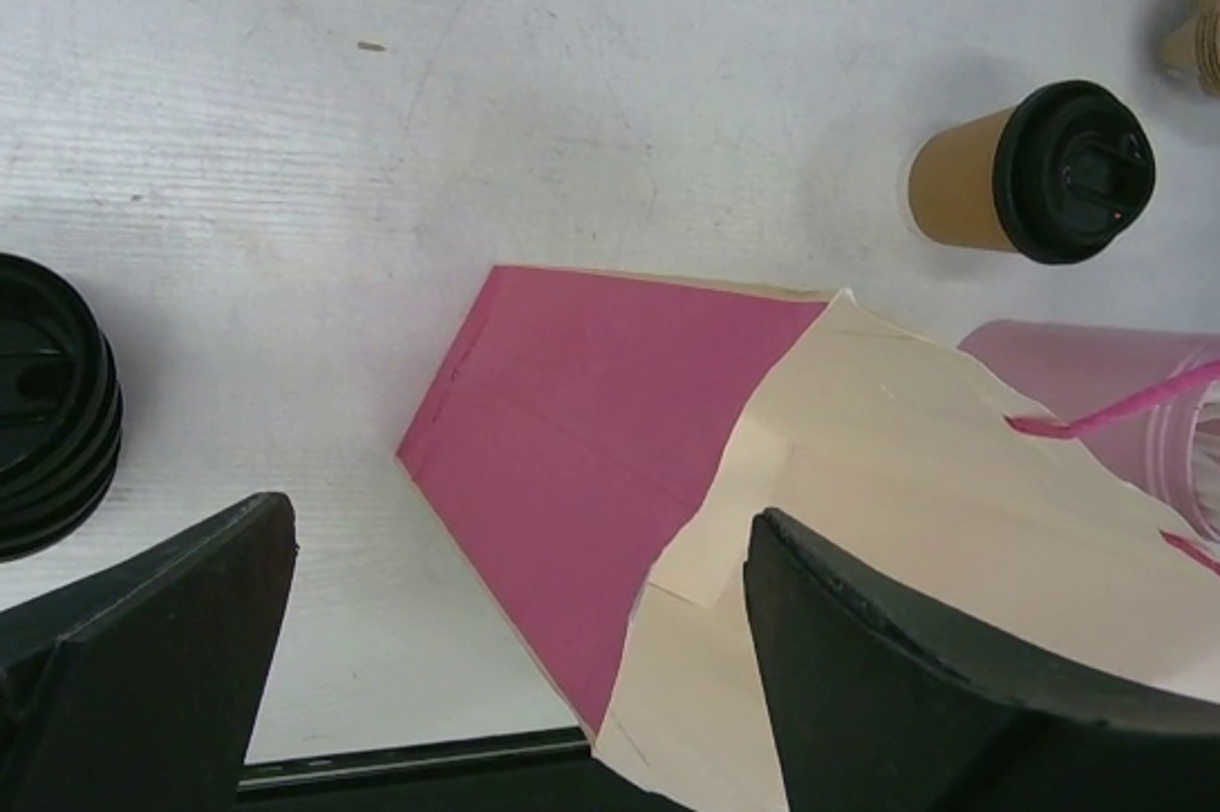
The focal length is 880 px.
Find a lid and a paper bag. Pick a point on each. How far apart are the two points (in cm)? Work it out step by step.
Lid: pixel (1075, 173), depth ≈ 42.1 cm
Paper bag: pixel (603, 437), depth ≈ 24.0 cm
Gap across the image ≈ 27.0 cm
Depth gap = 42.1 − 24.0 = 18.1 cm
Straight-line distance = √(gap across the image² + depth gap²) = √(27.0² + 18.1²) = 32.5 cm
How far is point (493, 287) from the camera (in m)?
0.418
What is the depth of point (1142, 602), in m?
0.271
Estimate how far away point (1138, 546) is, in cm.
25.6
